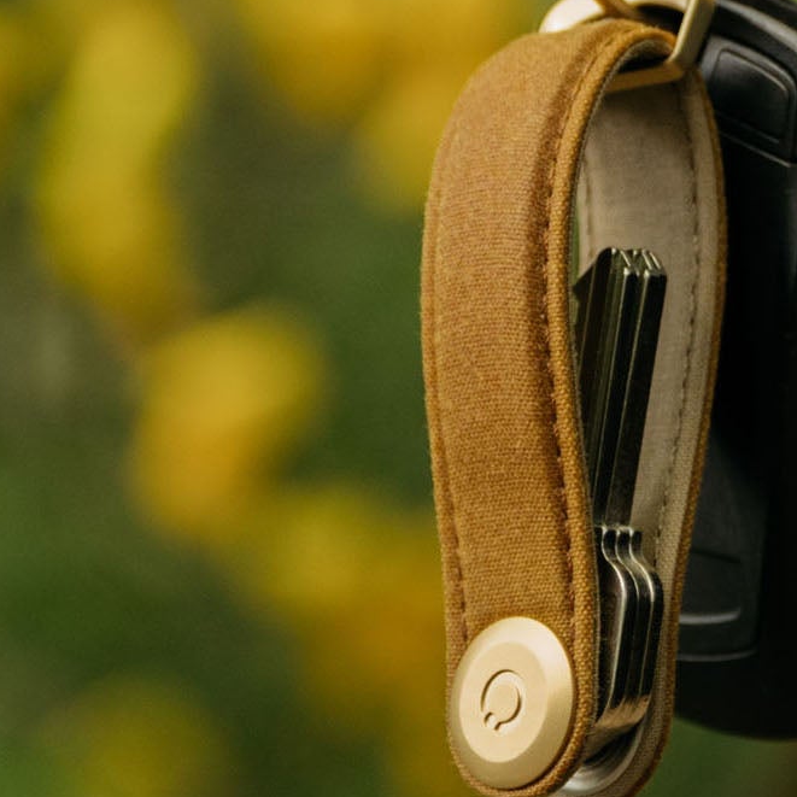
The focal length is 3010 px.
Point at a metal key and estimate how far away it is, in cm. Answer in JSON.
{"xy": [613, 476], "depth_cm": 30.6}
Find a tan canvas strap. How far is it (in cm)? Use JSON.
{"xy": [525, 386], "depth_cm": 28.9}
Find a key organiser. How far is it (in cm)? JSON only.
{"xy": [639, 339], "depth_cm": 30.8}
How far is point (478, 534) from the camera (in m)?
0.294
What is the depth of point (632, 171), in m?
0.318
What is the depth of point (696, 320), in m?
0.311
